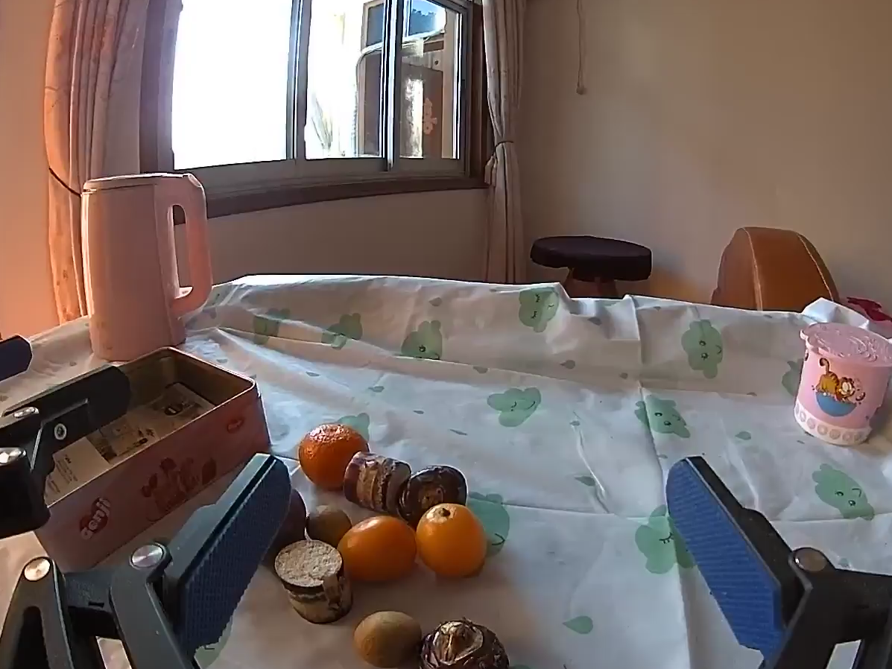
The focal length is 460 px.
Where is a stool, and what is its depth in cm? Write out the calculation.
Pixel: (597, 262)
Endpoints: (543, 266), (650, 266)
Apparent size = 650 − 543 = 107 px
Actual size ≈ 51.5 cm
Distance = focal length × actual size / apparent size = 460 × 51.5 / 107 = 221.4 cm
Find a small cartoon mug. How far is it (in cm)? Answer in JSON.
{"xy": [849, 366], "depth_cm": 27.9}
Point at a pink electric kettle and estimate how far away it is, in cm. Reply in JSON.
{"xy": [137, 299], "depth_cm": 43.1}
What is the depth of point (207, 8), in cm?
101.1
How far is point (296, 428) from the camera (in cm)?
33.4
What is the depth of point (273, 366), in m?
0.422
